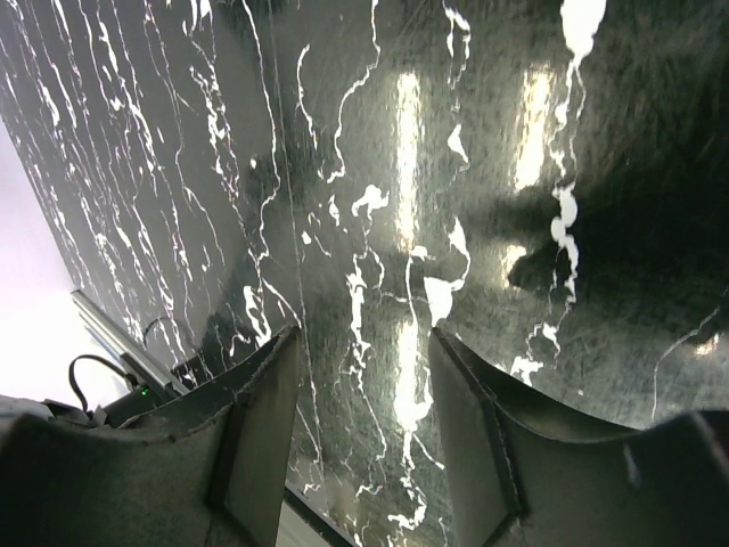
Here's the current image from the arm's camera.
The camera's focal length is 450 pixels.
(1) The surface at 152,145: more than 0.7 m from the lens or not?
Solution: no
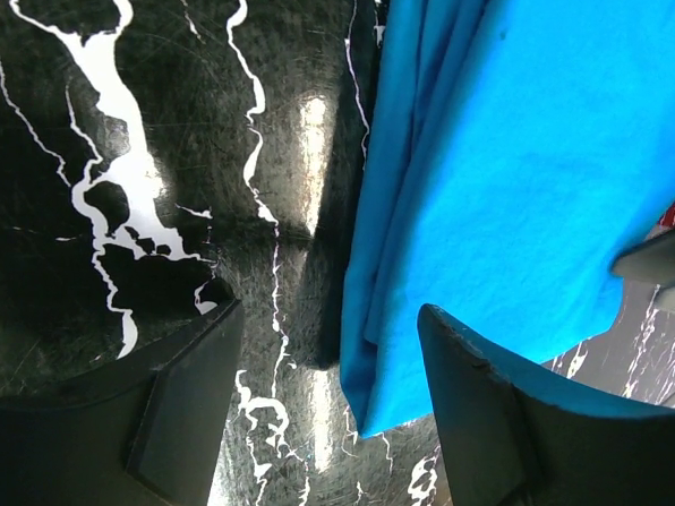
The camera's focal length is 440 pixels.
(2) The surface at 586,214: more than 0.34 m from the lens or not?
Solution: no
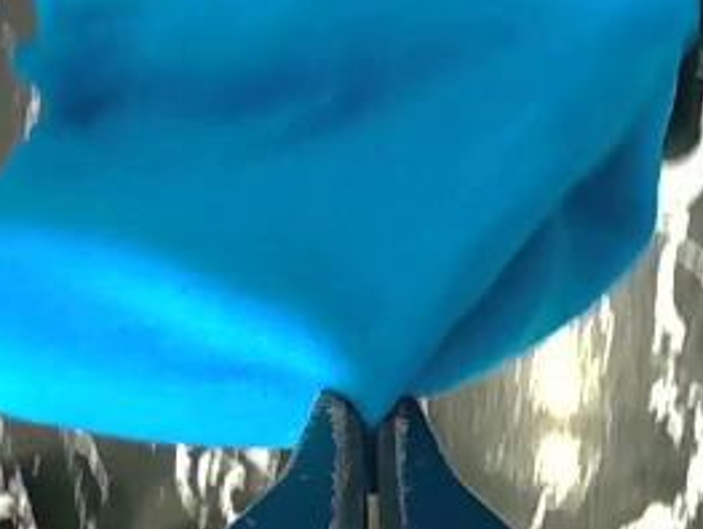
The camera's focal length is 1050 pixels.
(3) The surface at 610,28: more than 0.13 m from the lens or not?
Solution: yes
